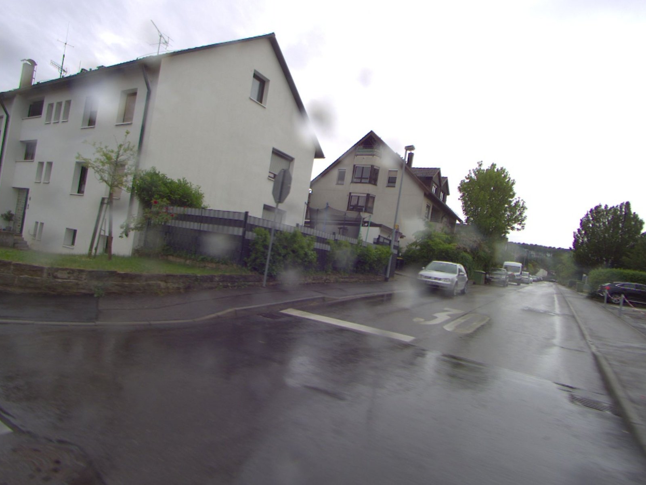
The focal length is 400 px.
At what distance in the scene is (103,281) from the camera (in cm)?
733

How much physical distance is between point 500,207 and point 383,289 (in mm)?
31542

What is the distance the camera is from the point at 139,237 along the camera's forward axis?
536 inches

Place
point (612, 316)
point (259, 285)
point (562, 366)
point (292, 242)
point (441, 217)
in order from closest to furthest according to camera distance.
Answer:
point (562, 366), point (259, 285), point (292, 242), point (612, 316), point (441, 217)

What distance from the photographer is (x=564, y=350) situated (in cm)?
854

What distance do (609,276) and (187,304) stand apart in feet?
110

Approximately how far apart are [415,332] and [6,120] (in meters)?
22.8

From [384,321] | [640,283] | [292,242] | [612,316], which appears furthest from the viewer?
[640,283]

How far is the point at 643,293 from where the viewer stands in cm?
2715

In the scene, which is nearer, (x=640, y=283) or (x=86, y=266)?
(x=86, y=266)

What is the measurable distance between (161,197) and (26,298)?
22.9ft

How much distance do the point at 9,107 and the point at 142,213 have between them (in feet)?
40.7

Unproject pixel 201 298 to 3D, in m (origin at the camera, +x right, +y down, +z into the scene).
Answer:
(-2.54, 1.12, 8.22)

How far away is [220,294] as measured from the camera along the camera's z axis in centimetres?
883

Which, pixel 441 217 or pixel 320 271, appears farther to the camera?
pixel 441 217

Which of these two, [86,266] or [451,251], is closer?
[86,266]

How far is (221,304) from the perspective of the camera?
7862mm

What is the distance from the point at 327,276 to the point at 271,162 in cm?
794

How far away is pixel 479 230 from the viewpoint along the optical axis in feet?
133

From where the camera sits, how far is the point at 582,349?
8974 millimetres

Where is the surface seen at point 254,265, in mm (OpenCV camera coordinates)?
(-1861, 604, 10754)

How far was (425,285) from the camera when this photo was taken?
57.7ft

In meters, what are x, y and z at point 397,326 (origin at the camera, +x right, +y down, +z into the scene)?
(1.63, 1.78, 8.77)
